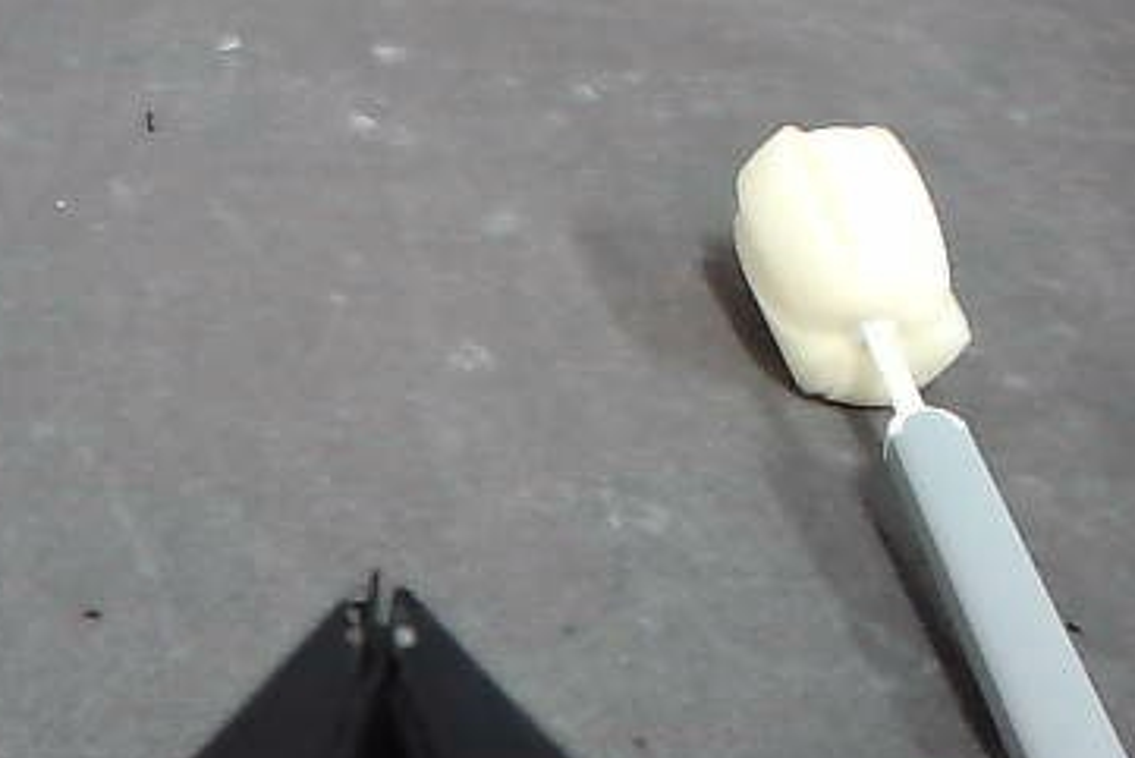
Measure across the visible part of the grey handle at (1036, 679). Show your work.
True size ≈ 2.0 cm
Opposite edges: (987, 704), (1080, 659)
Apparent size = √((1080 − 987)² + (704 − 659)²) = 103 px
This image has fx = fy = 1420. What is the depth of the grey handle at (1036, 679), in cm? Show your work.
Distance = focal length × true size / apparent size = 1420 × 2.0 / 103 = 27.6 cm
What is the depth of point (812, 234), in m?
0.387
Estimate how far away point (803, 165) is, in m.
0.402
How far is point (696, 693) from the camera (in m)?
0.293
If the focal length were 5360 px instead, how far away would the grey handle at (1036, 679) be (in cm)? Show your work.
Distance = focal length × true size / apparent size = 5360 × 2.0 / 103 = 104.1 cm
